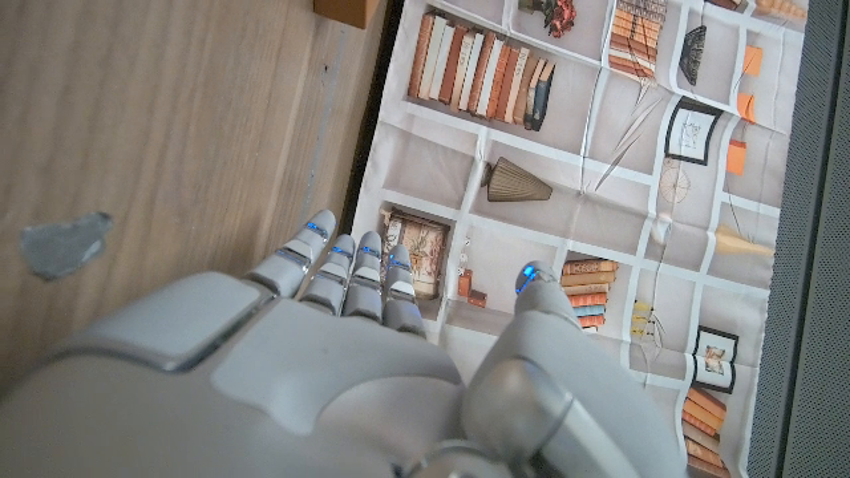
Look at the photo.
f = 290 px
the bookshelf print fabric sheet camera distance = 0.574 m
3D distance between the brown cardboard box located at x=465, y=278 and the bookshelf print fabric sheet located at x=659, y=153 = 0.445 m
